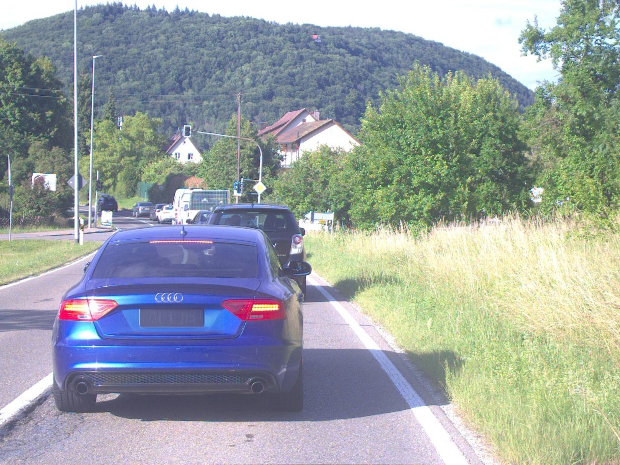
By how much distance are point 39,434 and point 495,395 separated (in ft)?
11.1

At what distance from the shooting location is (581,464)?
744cm

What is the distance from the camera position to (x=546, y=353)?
37.2 feet

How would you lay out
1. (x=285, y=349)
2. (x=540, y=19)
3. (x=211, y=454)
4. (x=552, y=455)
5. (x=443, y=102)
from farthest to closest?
(x=443, y=102)
(x=540, y=19)
(x=285, y=349)
(x=211, y=454)
(x=552, y=455)

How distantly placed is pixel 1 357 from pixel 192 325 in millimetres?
4892

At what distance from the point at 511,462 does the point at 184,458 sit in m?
1.96

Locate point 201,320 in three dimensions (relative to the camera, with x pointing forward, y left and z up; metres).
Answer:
(9.02, 0.74, -0.59)

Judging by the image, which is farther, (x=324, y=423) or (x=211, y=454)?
(x=324, y=423)

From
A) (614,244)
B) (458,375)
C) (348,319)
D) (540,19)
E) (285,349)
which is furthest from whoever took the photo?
(540,19)

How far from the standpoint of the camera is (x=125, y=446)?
8519mm

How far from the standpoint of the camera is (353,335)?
1608 centimetres

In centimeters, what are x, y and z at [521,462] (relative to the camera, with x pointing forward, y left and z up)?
(774, -124, -133)

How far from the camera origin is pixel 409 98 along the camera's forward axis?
49.3 meters

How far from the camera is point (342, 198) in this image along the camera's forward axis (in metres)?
79.4

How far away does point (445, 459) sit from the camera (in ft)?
26.7

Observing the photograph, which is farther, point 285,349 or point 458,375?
point 458,375

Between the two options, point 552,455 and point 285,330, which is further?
point 285,330

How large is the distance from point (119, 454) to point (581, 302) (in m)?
7.43

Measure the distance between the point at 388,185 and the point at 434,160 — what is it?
3110 mm

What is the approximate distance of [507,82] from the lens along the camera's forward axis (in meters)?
62.5

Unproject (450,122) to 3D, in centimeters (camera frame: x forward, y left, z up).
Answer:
(4740, -503, 390)

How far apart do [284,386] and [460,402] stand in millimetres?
2032

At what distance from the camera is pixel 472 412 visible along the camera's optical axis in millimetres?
9770
